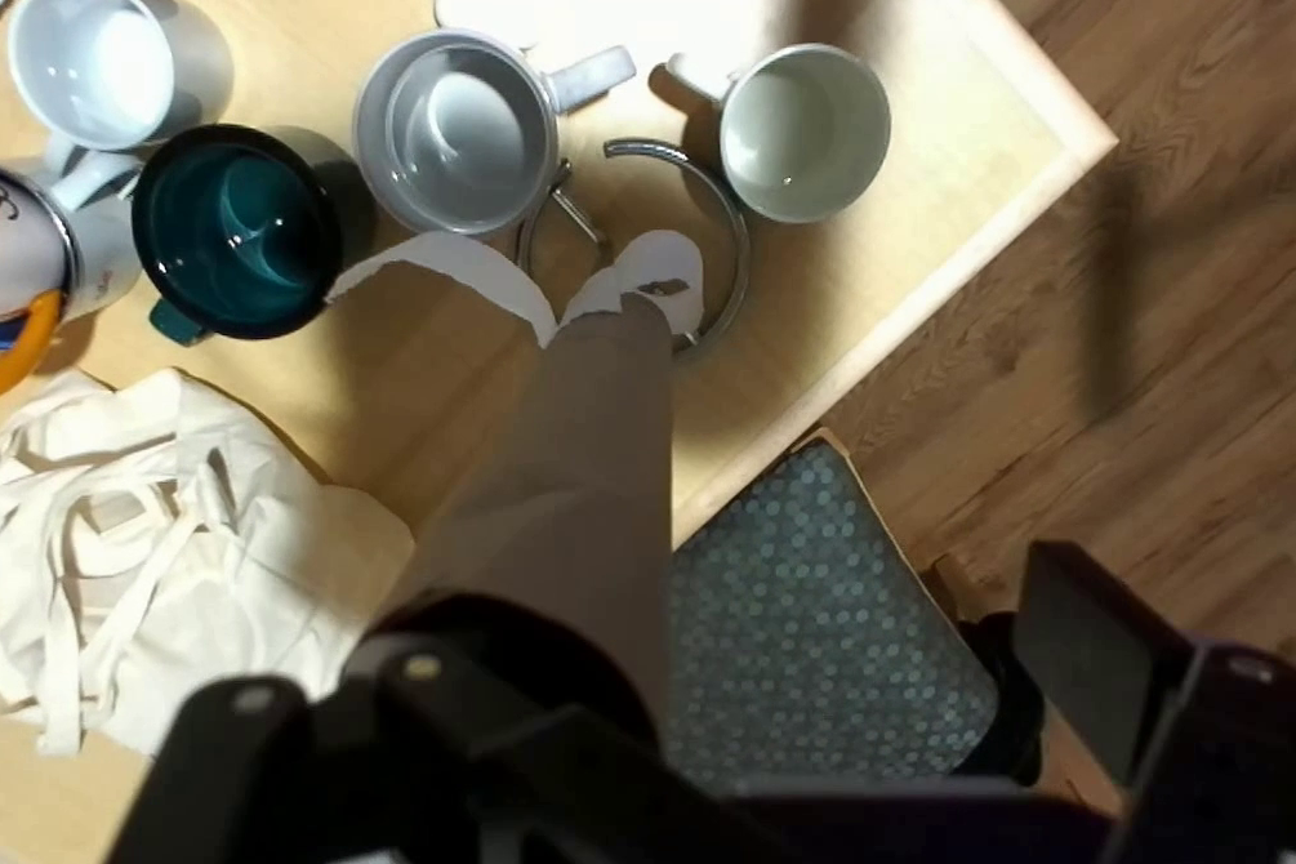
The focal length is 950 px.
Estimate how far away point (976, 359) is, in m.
1.325
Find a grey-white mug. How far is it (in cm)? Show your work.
Position in the image: (806, 133)
Edge pixels: (721, 152), (872, 71)
Apparent size = sqrt((872 - 721)**2 + (152 - 71)**2) = 171 px
True size ~ 7.9 cm
Depth = focal length * true size / apparent size = 950 * 7.9 / 171 = 43.9 cm
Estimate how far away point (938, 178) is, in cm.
51.7
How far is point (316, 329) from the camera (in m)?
0.561
